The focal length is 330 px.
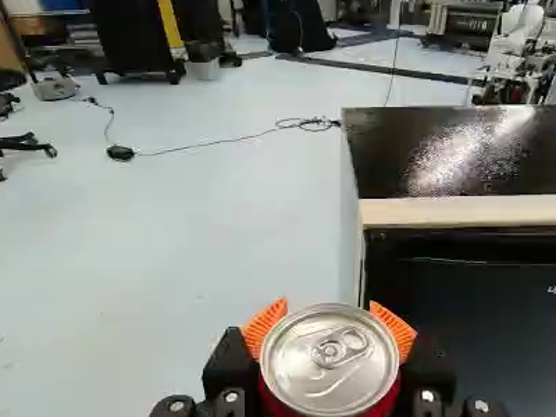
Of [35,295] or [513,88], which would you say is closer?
[35,295]

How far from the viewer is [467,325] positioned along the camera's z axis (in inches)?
13.72

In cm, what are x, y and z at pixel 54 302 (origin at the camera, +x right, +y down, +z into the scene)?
(-84.6, 37.0, 138.6)

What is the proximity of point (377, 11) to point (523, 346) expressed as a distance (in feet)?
29.127

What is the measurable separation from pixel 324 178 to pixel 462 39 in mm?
4934

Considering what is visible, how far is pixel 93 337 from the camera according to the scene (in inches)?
47.85

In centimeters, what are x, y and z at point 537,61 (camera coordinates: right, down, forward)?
(200.2, -114.7, 247.0)

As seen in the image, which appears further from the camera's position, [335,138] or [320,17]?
[320,17]

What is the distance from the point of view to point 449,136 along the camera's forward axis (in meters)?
0.524

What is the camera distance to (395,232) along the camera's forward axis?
330 millimetres

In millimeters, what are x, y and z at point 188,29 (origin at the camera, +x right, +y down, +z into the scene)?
(-1046, -2136, 4665)

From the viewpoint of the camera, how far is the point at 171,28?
481.0 cm

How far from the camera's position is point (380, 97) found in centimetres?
350.1

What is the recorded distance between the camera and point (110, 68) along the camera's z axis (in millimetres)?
4332

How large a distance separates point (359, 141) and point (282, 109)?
289.4 cm

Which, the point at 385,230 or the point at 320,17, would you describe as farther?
the point at 320,17

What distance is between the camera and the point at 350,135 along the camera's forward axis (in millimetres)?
562

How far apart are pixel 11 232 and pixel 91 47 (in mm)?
4033

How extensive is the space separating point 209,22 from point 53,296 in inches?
157.50

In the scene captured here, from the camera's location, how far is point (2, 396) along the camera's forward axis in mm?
1049

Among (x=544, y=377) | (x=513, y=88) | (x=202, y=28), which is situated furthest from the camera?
(x=202, y=28)

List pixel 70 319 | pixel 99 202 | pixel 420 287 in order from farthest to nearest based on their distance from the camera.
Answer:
pixel 99 202, pixel 70 319, pixel 420 287

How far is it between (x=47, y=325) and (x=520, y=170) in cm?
151.0
